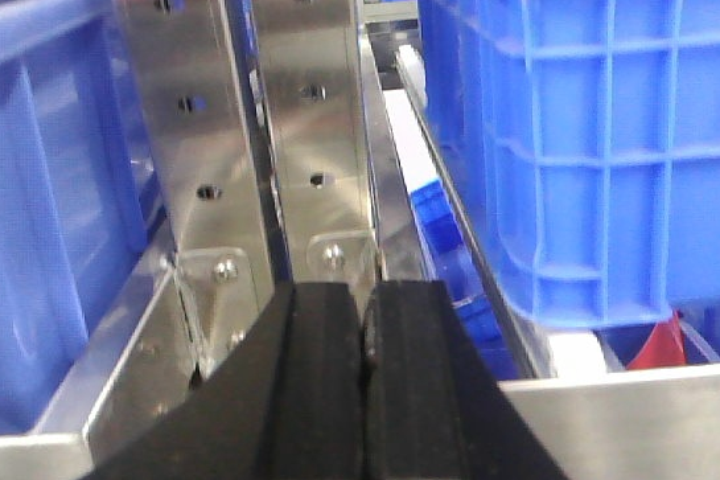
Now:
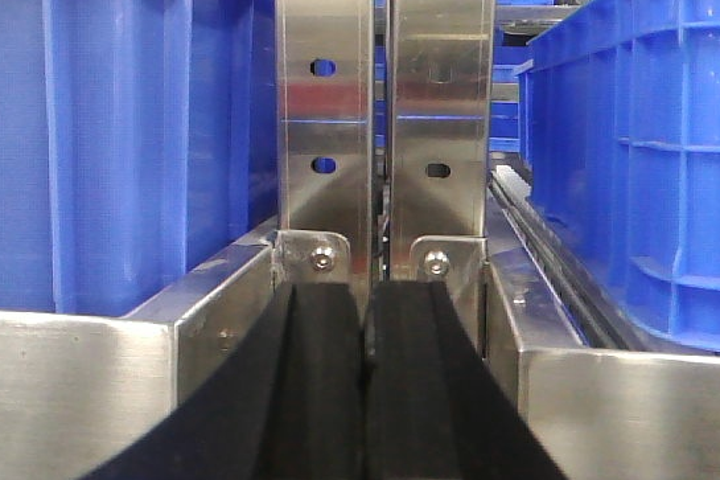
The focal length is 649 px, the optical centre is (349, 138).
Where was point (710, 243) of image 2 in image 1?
[564, 237]
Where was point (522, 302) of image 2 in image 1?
hidden
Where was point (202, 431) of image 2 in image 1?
on the gripper
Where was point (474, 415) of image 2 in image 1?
on the gripper
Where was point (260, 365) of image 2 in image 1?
on the gripper
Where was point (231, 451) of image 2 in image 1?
on the gripper
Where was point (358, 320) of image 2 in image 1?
on the gripper
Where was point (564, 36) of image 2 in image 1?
out of view
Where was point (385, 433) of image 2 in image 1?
on the gripper
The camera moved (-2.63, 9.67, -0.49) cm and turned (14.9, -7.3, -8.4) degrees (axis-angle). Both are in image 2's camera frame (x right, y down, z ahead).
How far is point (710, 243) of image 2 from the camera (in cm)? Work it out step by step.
Same point in image 1: (564, 237)
Lens distortion: small
Corrected for the turn = (564, 237) rotated by (-14.9, 7.3, 8.4) degrees = (651, 475)
Parallax in y = 475 - 243 = 232 px
Pixels from centre = 475 - 138 = 337 px
Depth = (focal length * move down - pixels from centre * move ahead) / parallax = (649 * 9.67 - 337 * (-0.49)) / 232 = (6275.83 - (-165.13)) / 232 = 6440.96 / 232 = 27.8 cm
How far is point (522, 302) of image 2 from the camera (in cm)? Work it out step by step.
Same point in image 1: hidden, so can't triangulate
Depth by eye ≈ 25.6 cm
